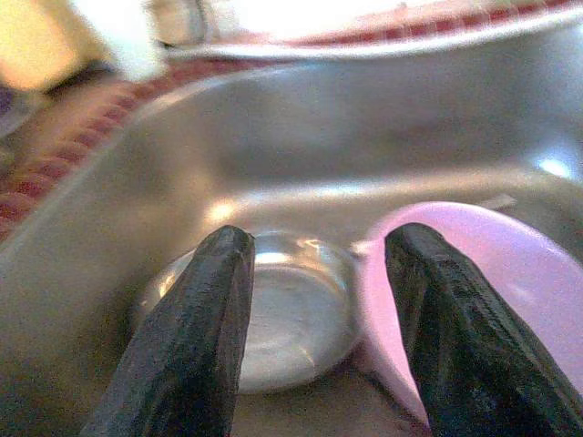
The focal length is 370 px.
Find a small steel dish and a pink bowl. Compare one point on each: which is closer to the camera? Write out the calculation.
Small steel dish: at (291, 319), depth ≈ 28.0 cm
Pink bowl: at (520, 271), depth ≈ 22.7 cm
Depths: 22.7 < 28.0
Answer: pink bowl
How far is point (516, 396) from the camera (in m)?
0.054
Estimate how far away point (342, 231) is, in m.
0.328
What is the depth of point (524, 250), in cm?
23.5
